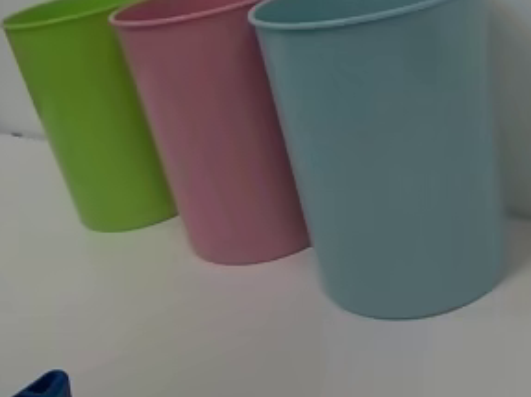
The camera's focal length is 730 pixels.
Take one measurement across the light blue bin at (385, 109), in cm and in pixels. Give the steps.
Real size ≈ 14.0 cm
Edges: (291, 158), (493, 131)
Apparent size = sqrt((493 - 291)^2 + (158 - 131)^2) = 204 px
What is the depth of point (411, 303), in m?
0.513
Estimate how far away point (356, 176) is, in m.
0.477
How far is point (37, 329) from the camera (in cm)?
59.8
